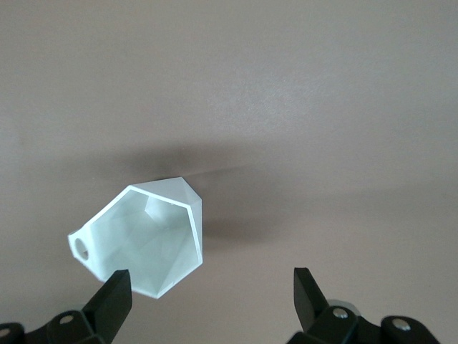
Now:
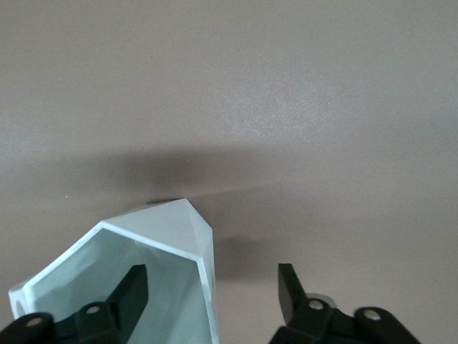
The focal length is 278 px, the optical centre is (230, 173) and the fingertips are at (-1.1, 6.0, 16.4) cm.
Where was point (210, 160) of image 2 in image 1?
[199, 149]
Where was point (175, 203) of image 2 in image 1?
[174, 179]
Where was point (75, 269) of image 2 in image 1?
[111, 218]
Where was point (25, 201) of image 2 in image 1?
[63, 182]
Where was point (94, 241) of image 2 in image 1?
[124, 198]
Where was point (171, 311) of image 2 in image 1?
[170, 258]
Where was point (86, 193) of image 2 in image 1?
[107, 175]
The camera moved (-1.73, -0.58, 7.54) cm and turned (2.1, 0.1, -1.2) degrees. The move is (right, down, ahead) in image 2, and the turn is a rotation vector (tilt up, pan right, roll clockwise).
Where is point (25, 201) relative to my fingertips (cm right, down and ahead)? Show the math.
Match in image 1: (63, 182)
Lens distortion: small
Corrected for the turn = (63, 182) rotated by (-2.1, -0.1, 1.2) degrees = (62, 189)
Disparity in x = 62 - 25 = 37 px
Pixels from centre = 62 - 230 = -168 px
Depth = (focal length * move right - pixels from centre * move ahead) / disparity = (278 * (-1.73) - (-168) * 7.54) / 37 = (-480.94 - (-1266.72)) / 37 = 785.78 / 37 = 21.2 cm
Right of the camera: about -15.9 cm
Down from the camera: about 2.2 cm
From the fingertips = (right, down, depth) - fingertips = (-15.9, 2.2, 21.2) - (-1.1, 6.0, 16.4) = (-14.8, -3.8, 4.8) cm
Between the fingers? no
